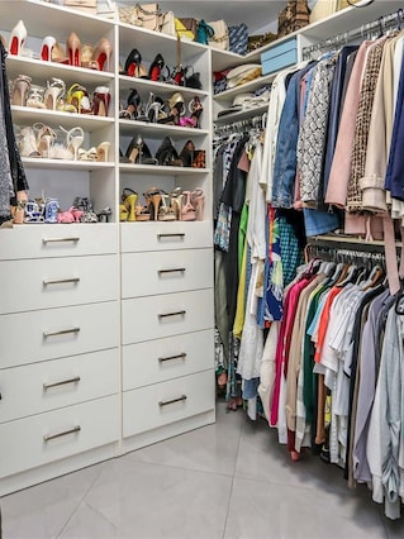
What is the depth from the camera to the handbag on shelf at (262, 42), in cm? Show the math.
Edge pixels: (247, 47), (278, 36)
True size across the view ≈ 18.7 cm
Size in the image = √((278 - 247)² + (47 - 36)²) = 33 px
Focal length ≈ 470 px
Depth = focal length × true size / size in the image = 470 × 18.7 / 33 = 266.3 cm
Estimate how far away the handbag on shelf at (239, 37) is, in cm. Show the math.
Edge pixels: (239, 23), (240, 54)
True size across the view ≈ 17.9 cm
Size in the image = √((240 - 239)² + (54 - 23)²) = 31 px
Depth = focal length × true size / size in the image = 470 × 17.9 / 31 = 271.4 cm
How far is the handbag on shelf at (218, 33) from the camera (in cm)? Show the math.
Edge pixels: (218, 19), (220, 49)
True size across the view ≈ 16.8 cm
Size in the image = √((220 - 218)² + (49 - 19)²) = 30 px
Depth = focal length × true size / size in the image = 470 × 16.8 / 30 = 263.2 cm
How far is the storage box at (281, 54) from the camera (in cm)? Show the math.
Edge pixels: (260, 64), (297, 49)
True size across the view ≈ 20.1 cm
Size in the image = √((297 - 260)² + (64 - 49)²) = 40 px
Depth = focal length × true size / size in the image = 470 × 20.1 / 40 = 236.2 cm
